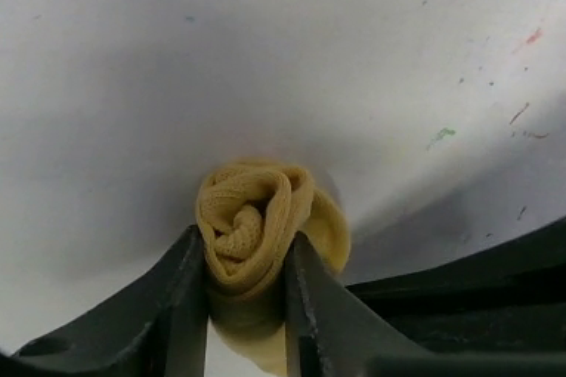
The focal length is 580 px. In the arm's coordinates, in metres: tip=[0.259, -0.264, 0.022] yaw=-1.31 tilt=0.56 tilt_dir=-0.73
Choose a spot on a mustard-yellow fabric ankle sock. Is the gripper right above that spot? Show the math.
Mustard-yellow fabric ankle sock: pixel (256, 201)
Where the gripper would land: (249, 241)
Error right in the picture ≈ 0.002 m
Error up in the picture ≈ 0.012 m
Picture right, in the arm's axes = (cos(yaw), sin(yaw)) = (cos(-1.31), sin(-1.31)) = (0.258, -0.966)
Picture up, in the arm's axes = (-sin(yaw), cos(yaw)) = (0.966, 0.258)
Move = error right × picture right + error up × picture up = 0.002 × (0.258, -0.966) + 0.012 × (0.966, 0.258) = (0.012, 0.001) m
Goal = tip + move = (0.259, -0.264) + (0.012, 0.001) = (0.271, -0.263) m
Distance to move = √(0.012² + 0.001²) = 0.012 m
Lined up (within 0.02 m)? 0.012 < 0.02, so yes
